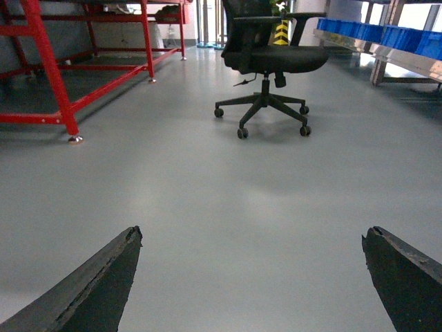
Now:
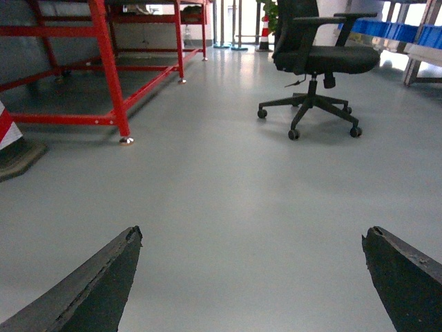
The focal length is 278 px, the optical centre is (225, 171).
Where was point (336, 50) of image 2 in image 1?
[288, 49]
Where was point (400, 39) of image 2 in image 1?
[367, 39]
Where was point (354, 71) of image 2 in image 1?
[295, 71]
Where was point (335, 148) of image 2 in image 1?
[280, 146]
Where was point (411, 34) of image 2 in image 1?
[377, 35]
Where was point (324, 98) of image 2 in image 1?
[277, 97]
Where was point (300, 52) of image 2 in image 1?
[244, 51]
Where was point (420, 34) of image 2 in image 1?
[384, 34]
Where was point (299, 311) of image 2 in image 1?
[186, 305]
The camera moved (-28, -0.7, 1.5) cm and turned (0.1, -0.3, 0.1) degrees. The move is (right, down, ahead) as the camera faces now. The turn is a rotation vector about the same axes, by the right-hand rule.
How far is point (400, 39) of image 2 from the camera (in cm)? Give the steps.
Same point in image 1: (367, 39)
Lens distortion: small
With the camera's turn undone = (367, 39) rotated by (-0.1, 0.3, -0.1) degrees = (368, 39)
Shift in x = 368 - 400 = -32 px
Pixels from centre = 368 - 225 = 143 px
Depth = (focal length * move right - pixels from centre * move ahead) / shift = (278 * (-28) - 143 * 1.5) / (-32) = (-7784 - 214.5) / (-32) = -7998.5 / (-32) = 250.0 cm
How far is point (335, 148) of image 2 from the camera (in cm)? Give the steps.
Same point in image 1: (280, 146)
Lens distortion: small
With the camera's turn undone = (280, 146) rotated by (-0.1, 0.3, -0.1) degrees = (281, 146)
Shift in x = 281 - 335 = -54 px
Pixels from centre = 281 - 225 = 56 px
Depth = (focal length * move right - pixels from centre * move ahead) / shift = (278 * (-28) - 56 * 1.5) / (-54) = (-7784 - 84) / (-54) = -7868 / (-54) = 145.7 cm
